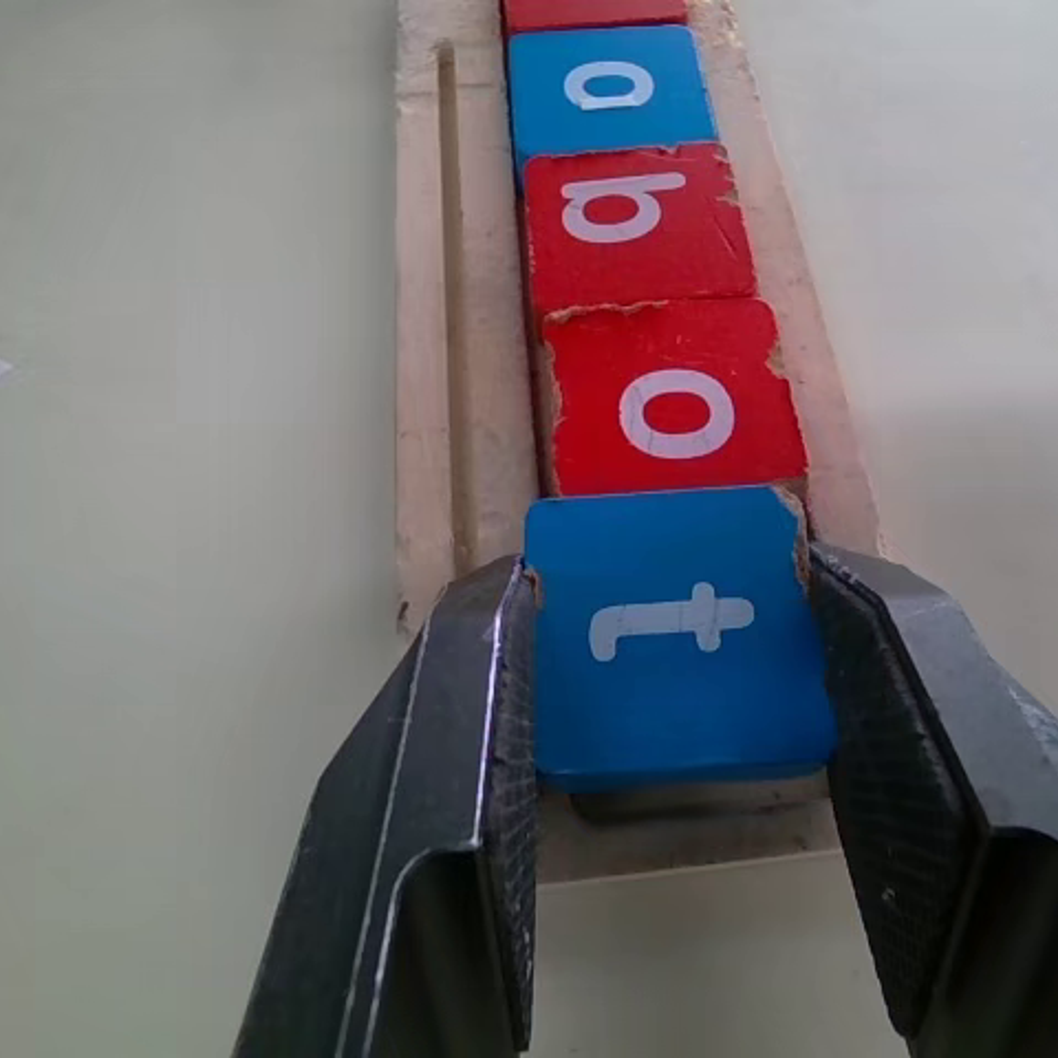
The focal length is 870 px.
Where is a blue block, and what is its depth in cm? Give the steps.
Position in the image: (679, 660)
Edges: (667, 494), (688, 782)
Size in pixels = sqrt((688 - 667)**2 + (782 - 494)**2) = 289 px
True size ~ 3.2 cm
Depth = focal length * true size / size in pixels = 870 * 3.2 / 289 = 9.6 cm
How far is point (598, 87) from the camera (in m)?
0.137
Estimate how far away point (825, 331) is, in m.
0.119
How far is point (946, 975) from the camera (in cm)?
6.3
